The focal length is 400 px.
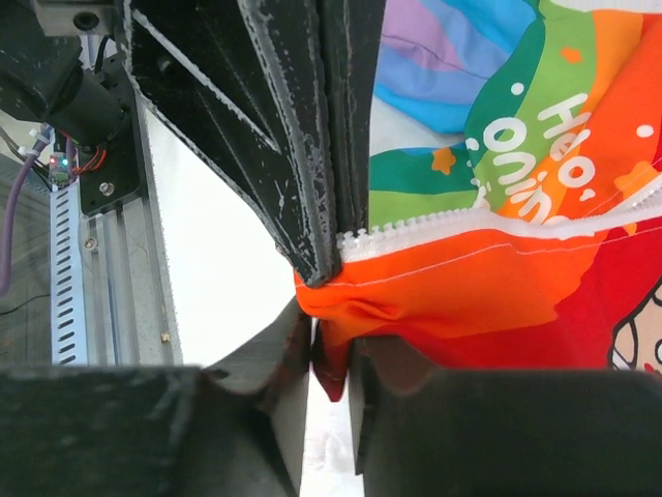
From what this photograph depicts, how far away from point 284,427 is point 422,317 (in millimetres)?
51

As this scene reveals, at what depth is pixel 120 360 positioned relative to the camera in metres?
0.333

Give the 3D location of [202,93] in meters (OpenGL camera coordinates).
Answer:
(-0.034, 0.042, -0.106)

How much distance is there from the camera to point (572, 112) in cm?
25.3

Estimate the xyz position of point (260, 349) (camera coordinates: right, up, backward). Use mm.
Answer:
(-16, -22, -90)

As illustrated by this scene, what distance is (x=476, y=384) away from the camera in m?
0.034

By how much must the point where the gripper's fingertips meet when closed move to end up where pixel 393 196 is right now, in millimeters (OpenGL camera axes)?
(44, 56, -131)

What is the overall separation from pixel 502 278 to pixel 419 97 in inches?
10.04

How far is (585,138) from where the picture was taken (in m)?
0.243

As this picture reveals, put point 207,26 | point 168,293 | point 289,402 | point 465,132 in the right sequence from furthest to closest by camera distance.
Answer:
point 168,293, point 465,132, point 207,26, point 289,402

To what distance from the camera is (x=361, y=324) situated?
0.102 meters

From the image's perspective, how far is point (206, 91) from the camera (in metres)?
0.101

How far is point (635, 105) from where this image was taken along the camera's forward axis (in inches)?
9.22

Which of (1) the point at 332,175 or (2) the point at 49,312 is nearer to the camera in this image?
(1) the point at 332,175

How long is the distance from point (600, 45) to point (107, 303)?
0.425 m

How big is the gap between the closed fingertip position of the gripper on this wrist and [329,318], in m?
0.045

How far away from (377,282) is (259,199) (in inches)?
1.42

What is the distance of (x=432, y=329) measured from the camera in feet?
0.346

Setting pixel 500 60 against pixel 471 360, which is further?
pixel 500 60

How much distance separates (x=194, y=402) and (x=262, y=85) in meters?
0.069

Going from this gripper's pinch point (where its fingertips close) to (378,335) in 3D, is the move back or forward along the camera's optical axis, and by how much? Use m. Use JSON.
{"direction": "back", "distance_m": 0.050}

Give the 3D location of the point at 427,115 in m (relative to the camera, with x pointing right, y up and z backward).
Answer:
(0.074, 0.105, -0.311)

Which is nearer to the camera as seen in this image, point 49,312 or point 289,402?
point 289,402

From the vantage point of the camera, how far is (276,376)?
7.1cm

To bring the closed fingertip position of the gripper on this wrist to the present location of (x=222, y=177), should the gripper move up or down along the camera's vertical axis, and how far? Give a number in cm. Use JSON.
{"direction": "up", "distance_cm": 3.8}

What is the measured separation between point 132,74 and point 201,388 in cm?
10.7

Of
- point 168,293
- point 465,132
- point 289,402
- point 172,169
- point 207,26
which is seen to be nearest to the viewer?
point 289,402
